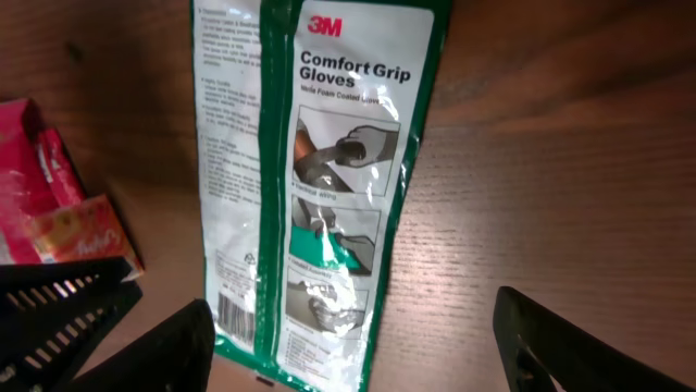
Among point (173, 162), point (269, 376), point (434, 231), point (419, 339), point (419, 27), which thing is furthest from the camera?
point (269, 376)

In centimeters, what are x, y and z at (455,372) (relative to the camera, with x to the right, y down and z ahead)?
(6.7, 10.8, 21.2)

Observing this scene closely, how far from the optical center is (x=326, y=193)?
7.05 inches

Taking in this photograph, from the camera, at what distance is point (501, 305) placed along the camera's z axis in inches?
3.64

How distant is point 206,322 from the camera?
0.09 metres

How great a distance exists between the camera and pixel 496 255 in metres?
0.18

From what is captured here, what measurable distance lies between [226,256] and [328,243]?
0.09 metres

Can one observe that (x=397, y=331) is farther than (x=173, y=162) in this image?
No

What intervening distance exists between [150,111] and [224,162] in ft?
0.24

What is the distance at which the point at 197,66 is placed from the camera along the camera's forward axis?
20.0cm

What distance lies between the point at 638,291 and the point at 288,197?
0.17 metres

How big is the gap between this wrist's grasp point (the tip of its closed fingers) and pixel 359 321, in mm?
118

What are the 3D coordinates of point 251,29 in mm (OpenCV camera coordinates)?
(-46, -82, 175)

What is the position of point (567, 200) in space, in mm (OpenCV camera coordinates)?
(99, 3, 156)

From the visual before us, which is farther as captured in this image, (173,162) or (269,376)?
(269,376)

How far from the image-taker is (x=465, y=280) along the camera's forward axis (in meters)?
0.19

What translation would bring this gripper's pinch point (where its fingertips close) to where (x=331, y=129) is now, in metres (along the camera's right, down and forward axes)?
(-0.006, -0.066, 0.074)

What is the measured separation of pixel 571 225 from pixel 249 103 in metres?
0.17

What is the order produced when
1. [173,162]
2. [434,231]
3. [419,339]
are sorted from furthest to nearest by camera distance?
[173,162], [419,339], [434,231]

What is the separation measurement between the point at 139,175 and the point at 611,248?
11.58 inches

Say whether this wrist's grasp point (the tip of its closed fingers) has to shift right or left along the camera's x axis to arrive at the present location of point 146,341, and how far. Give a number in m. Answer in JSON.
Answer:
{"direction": "left", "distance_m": 0.039}

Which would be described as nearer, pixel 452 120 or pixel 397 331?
pixel 452 120

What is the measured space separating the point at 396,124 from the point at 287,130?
0.06 metres

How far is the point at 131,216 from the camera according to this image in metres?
0.28

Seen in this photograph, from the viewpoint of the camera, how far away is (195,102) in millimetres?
209

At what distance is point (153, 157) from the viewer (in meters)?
0.25

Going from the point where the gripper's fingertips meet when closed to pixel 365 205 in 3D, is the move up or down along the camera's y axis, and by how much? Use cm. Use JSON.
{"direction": "up", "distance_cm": 2.9}
